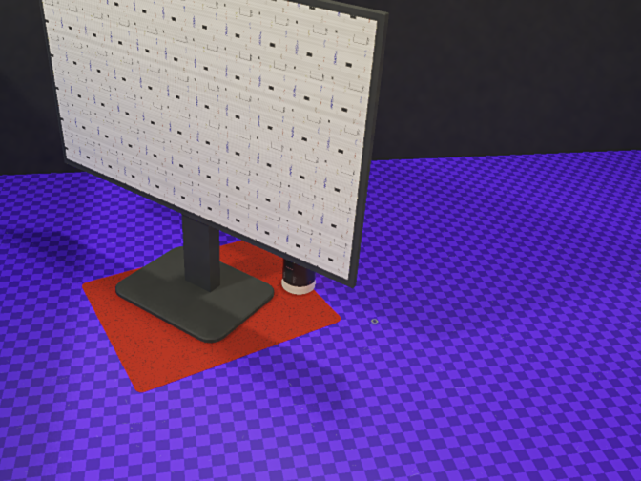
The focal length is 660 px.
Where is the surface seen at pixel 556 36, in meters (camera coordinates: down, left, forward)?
(-0.448, -0.518, 1.467)

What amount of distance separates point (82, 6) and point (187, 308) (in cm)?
46.7

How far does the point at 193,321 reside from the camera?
1002 mm

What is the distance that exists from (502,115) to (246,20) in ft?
3.02

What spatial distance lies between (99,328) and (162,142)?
0.973 ft

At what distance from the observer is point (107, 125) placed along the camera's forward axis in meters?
1.01

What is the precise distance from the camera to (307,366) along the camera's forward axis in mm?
953

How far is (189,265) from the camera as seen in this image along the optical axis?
3.490ft

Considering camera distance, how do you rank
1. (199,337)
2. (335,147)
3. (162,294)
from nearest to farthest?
(335,147) → (199,337) → (162,294)

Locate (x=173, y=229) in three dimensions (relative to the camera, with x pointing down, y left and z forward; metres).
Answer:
(-0.021, 0.277, 1.234)

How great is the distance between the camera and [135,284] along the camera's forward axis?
1.07 metres

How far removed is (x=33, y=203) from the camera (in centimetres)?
127.7

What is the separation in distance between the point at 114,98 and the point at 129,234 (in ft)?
1.03

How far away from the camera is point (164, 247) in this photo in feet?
3.88

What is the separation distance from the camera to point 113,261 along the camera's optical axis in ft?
3.72

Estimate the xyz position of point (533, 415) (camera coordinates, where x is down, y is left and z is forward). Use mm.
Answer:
(238, -289, 906)

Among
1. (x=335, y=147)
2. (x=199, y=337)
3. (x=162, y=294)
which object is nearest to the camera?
(x=335, y=147)

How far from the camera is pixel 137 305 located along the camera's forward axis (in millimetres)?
1031

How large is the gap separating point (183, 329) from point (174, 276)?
134 millimetres

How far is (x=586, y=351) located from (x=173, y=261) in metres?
0.68

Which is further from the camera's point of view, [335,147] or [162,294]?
[162,294]
